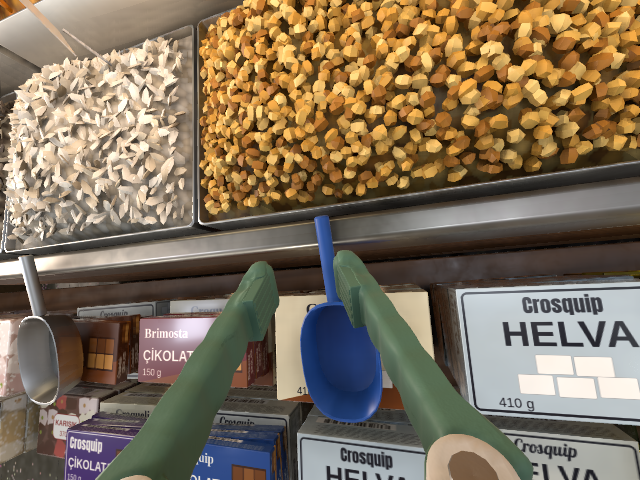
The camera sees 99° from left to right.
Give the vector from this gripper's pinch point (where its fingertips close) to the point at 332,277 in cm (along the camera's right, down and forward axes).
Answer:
(2.0, 0.8, 6.8)

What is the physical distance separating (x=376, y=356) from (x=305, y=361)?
6.9cm

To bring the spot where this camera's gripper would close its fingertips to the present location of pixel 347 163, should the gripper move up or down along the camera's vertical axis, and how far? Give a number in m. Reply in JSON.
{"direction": "up", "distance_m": 0.089}

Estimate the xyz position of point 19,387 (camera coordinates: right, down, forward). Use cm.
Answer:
(-46.7, 22.9, 42.3)

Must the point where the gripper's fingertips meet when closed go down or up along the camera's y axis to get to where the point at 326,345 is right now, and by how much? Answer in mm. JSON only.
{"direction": "down", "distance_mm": 85}

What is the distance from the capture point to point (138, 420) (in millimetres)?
444

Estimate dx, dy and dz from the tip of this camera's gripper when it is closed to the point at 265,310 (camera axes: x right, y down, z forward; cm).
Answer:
(-2.1, 1.4, -2.2)

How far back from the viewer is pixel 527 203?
0.690 feet

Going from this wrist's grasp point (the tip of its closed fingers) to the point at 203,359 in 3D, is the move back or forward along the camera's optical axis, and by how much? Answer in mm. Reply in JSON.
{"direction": "back", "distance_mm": 72}

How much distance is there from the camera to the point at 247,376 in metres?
0.310

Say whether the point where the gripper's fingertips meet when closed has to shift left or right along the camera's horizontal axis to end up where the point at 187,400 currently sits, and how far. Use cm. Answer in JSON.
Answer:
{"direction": "left", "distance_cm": 3.3}

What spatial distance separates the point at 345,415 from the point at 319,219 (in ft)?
0.609

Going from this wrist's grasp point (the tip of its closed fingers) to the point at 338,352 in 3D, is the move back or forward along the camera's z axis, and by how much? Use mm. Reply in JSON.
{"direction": "forward", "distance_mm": 109}

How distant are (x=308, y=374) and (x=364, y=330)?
69mm

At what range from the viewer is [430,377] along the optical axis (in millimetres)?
82

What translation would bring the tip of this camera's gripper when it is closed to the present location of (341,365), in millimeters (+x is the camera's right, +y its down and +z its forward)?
(32, 105, 109)

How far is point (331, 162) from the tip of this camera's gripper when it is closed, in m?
0.107

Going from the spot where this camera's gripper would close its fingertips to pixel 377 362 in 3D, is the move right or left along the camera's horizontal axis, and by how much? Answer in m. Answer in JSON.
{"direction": "right", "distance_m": 0.064}

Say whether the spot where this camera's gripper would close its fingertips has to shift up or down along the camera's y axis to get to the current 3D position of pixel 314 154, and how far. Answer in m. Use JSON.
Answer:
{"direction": "up", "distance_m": 0.097}

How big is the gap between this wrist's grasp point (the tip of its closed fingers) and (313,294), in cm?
14.7
